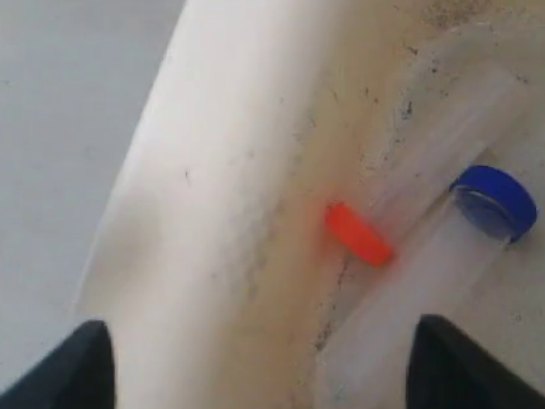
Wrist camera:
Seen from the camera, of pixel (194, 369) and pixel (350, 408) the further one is pixel (350, 408).
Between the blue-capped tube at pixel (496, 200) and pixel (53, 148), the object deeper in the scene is pixel (53, 148).
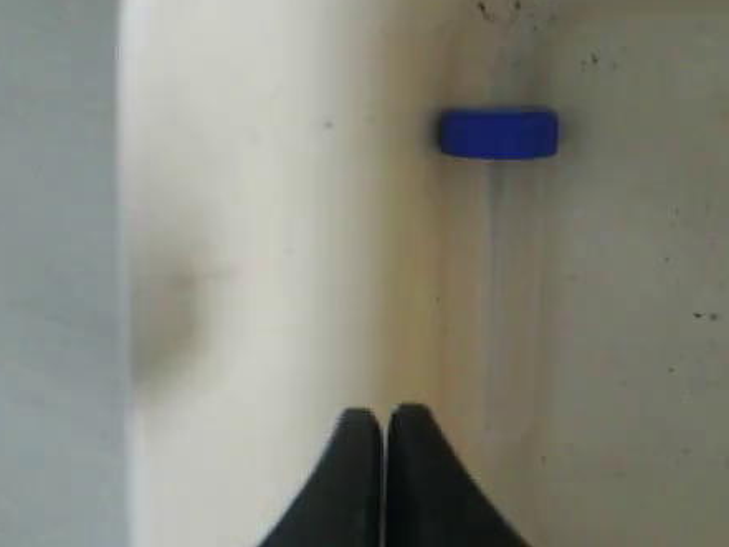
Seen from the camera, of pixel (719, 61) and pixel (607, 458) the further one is pixel (607, 458).
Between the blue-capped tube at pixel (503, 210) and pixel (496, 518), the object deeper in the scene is the blue-capped tube at pixel (503, 210).
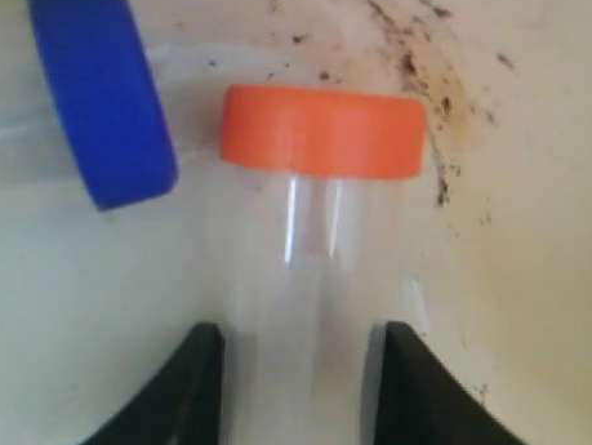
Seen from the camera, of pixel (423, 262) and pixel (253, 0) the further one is pixel (423, 262).
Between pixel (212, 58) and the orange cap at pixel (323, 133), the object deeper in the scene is pixel (212, 58).
